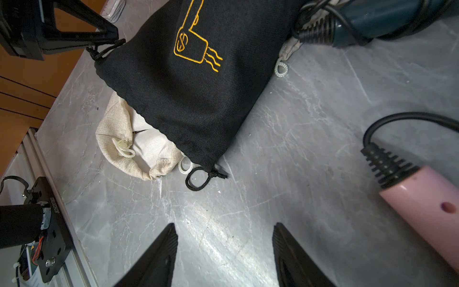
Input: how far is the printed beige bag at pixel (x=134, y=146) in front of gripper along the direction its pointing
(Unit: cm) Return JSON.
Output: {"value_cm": 16.1}
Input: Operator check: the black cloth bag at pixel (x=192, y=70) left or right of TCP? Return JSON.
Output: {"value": "left"}
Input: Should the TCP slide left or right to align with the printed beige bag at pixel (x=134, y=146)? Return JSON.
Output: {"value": "left"}
